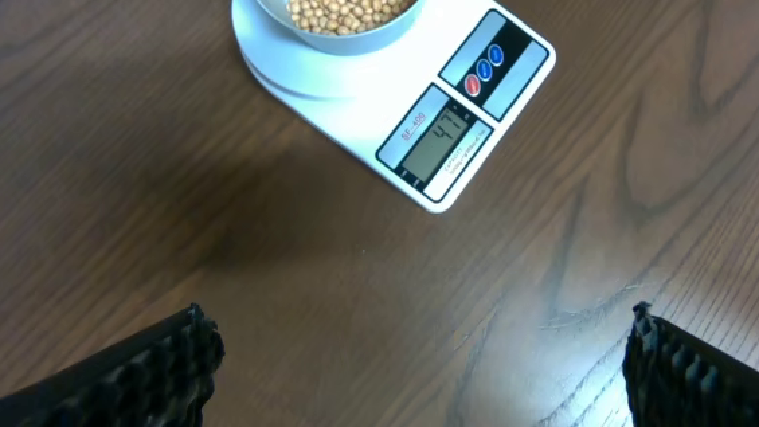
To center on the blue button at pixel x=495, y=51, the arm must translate right.
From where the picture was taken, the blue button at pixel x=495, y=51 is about three hundred fifteen millimetres away.
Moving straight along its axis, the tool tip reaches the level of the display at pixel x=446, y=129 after two hundred twenty millimetres.
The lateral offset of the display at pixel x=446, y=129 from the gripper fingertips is fifteen millimetres right.
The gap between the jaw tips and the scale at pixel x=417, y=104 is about two hundred twenty-seven millimetres.
